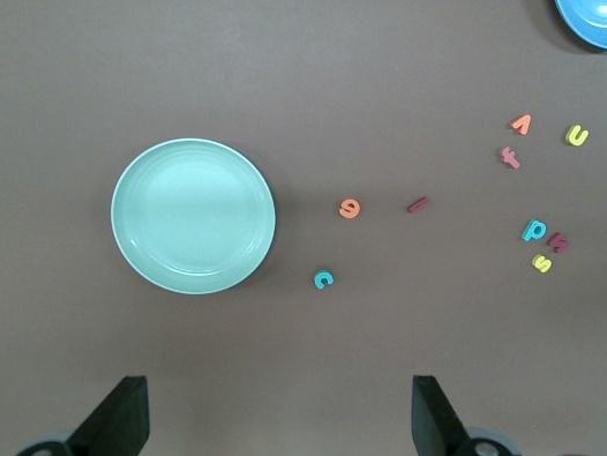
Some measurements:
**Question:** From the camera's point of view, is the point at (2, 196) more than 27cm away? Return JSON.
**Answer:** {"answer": true}

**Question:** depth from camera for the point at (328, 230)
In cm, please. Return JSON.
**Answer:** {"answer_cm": 59.7}

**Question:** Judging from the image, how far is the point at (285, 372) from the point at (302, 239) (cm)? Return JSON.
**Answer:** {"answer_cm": 20.0}

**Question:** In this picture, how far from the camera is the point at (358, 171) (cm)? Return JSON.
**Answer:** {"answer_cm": 58.0}

